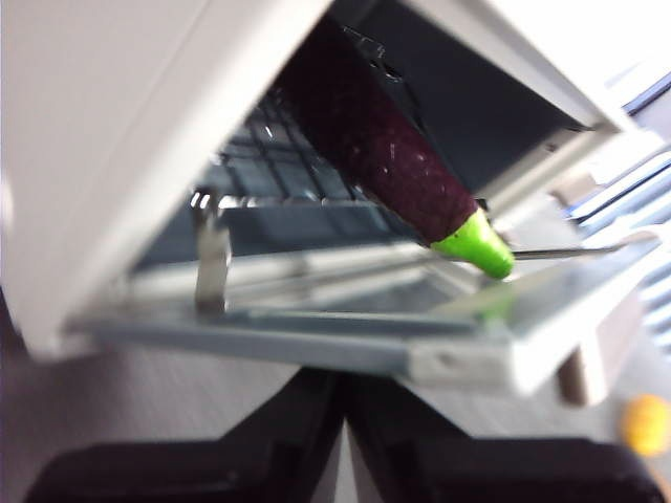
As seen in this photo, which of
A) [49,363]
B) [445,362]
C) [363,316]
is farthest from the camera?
[49,363]

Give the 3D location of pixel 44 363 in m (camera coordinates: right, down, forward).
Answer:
(-0.128, 0.048, 0.205)

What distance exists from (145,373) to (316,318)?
153mm

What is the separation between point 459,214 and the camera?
0.633ft

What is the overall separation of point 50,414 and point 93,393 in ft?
0.061

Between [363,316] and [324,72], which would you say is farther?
[324,72]

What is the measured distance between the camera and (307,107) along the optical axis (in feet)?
0.620

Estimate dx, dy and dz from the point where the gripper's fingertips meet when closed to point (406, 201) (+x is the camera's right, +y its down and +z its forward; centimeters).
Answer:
(2.5, -4.7, 5.8)

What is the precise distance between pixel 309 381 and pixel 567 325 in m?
0.055

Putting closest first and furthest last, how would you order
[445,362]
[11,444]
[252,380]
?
[445,362]
[11,444]
[252,380]

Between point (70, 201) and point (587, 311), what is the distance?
13.6 cm

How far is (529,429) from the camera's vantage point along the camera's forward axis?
42.1 cm

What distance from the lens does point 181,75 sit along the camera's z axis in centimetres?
9.7

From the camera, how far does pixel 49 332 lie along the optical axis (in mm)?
153

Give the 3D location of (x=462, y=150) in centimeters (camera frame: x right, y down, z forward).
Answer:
(8.3, -7.1, 33.3)

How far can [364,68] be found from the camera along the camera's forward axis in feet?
0.625

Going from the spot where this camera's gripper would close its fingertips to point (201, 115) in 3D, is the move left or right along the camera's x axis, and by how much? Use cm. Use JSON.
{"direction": "left", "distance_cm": 2.9}

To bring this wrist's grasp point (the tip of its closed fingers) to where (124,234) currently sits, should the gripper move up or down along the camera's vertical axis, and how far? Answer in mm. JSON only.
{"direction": "up", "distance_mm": 31}

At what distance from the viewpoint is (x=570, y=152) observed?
0.312 meters

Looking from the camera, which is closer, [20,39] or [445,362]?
[445,362]

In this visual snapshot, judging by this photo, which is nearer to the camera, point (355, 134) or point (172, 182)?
point (172, 182)

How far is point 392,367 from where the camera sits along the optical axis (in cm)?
8.6

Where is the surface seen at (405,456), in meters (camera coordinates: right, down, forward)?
(0.008, 0.026, 0.061)

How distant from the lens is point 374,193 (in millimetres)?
195

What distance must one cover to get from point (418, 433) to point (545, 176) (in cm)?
28.8

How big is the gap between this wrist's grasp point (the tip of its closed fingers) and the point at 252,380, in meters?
0.150

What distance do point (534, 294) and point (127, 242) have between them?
113 millimetres
